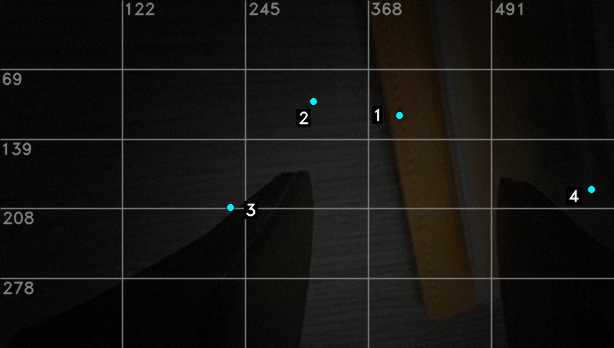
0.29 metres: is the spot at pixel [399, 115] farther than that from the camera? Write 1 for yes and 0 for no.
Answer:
0
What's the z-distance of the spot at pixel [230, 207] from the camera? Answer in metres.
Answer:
Depth: 0.194 metres.
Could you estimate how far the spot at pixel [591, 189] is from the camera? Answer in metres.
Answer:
The depth is 0.205 metres.
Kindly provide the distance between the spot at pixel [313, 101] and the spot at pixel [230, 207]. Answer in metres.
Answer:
0.033 metres
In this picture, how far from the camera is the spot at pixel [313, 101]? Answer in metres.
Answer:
It's roughly 0.187 metres from the lens.
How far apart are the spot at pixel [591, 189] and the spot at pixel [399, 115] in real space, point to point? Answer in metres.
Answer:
I'd say 0.060 metres.
